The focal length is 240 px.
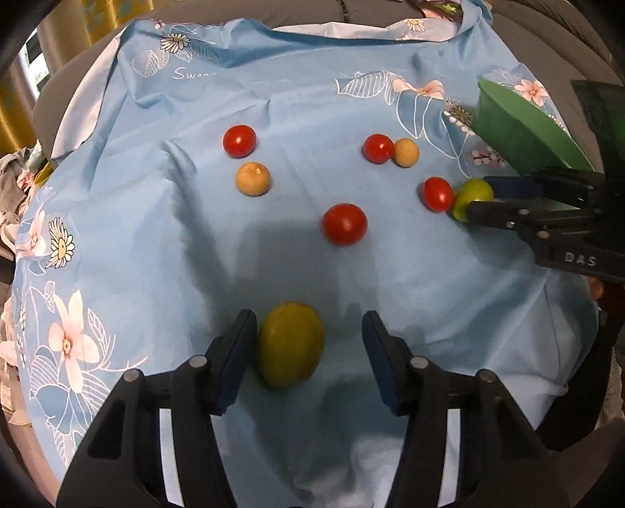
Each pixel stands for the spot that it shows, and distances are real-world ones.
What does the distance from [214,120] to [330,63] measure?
0.273 m

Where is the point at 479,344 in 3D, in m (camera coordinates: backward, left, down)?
(-0.100, -0.090, 0.048)

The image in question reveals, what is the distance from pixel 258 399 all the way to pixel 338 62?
476mm

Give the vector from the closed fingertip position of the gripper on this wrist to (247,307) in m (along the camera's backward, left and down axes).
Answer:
(-0.008, 0.040, -0.003)

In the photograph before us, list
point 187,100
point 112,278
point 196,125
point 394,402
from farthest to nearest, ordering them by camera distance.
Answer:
1. point 187,100
2. point 196,125
3. point 112,278
4. point 394,402

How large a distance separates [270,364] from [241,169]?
0.136m

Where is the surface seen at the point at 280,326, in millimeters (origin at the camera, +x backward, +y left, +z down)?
(-102, 15, 32)

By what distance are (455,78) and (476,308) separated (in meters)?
0.531

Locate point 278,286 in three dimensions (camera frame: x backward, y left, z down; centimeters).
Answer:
(-14.6, 2.2, 1.9)

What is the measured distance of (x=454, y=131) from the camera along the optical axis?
0.641 ft

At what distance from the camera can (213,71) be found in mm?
332

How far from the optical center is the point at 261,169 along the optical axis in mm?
167

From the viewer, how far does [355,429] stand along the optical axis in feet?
0.325

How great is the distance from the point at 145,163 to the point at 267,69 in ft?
0.933

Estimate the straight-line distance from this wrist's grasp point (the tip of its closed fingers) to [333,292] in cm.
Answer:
2.2

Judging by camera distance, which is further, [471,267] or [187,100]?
[187,100]

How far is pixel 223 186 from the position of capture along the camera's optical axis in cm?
18.5

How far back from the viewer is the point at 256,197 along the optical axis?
179 mm

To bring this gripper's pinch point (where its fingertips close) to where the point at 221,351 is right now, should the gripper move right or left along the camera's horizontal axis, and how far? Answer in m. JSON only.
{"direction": "left", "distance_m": 0.034}

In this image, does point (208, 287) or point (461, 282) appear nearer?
point (208, 287)

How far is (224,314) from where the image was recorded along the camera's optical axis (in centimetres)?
11.8

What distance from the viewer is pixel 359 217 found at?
148 millimetres

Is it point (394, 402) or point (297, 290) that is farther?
point (297, 290)

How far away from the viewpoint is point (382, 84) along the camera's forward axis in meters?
0.237

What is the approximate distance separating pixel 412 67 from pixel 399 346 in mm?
498

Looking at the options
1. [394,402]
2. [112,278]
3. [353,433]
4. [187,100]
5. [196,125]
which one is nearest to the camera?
[394,402]

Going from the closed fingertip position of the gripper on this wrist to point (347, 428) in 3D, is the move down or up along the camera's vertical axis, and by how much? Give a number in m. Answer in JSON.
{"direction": "down", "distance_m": 0.056}
